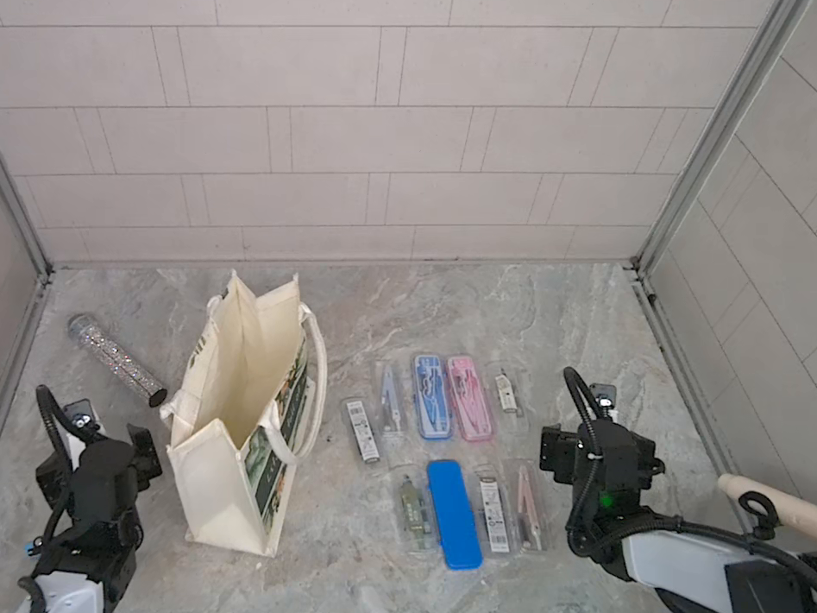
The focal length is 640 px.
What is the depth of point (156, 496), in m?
0.915
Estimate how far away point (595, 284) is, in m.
1.184
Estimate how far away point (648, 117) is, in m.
1.021
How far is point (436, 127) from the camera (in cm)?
102.8
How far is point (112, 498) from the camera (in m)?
0.646
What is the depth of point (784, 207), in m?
0.889
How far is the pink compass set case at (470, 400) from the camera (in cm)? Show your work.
Actual size ≈ 14.6 cm
Edge pixels: (460, 357), (479, 443)
Apparent size = √((479 - 460)² + (443 - 357)²) = 88 px
Distance from the camera = focal length · actual size / apparent size = 640 · 14.6 / 88 = 106.2 cm
